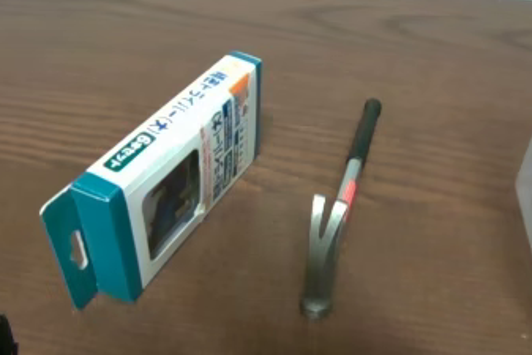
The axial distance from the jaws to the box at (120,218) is 12 centimeters.
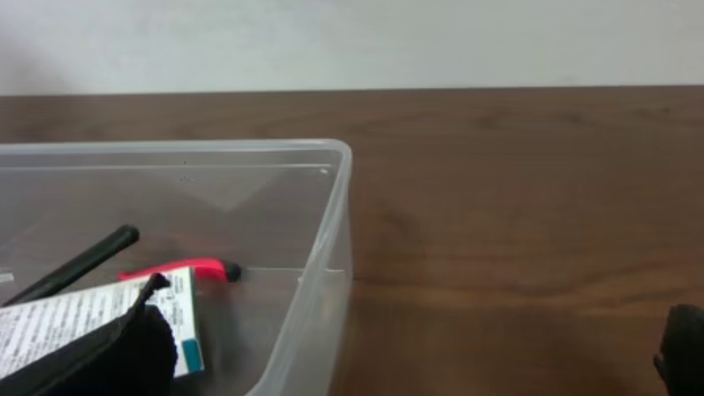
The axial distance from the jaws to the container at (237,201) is 22 centimeters.
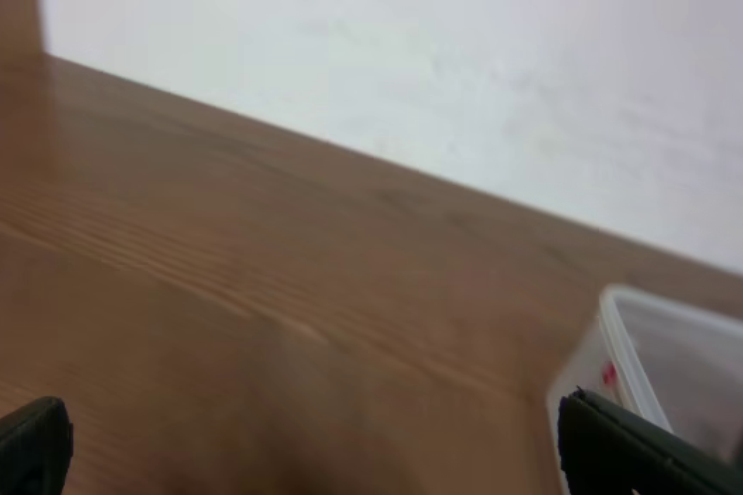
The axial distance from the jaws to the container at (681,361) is 18 centimeters.
